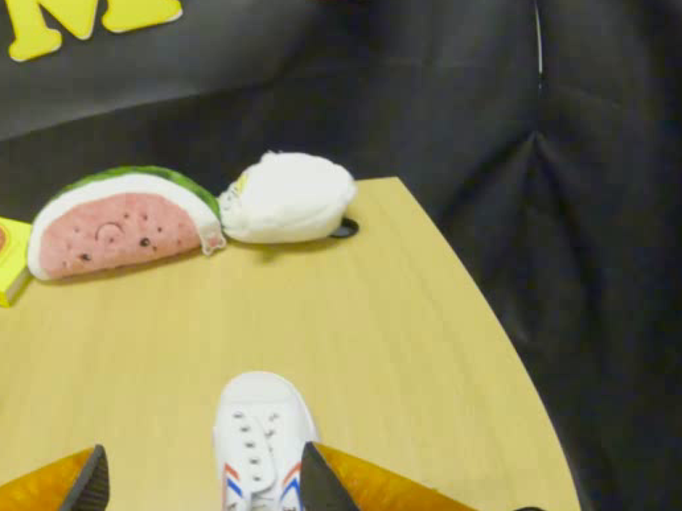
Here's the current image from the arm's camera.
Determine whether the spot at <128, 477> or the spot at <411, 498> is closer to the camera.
spot at <411, 498>
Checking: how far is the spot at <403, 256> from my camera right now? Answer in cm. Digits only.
57.7
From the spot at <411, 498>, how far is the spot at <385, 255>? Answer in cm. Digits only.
48.3
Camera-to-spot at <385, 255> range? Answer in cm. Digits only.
58.2
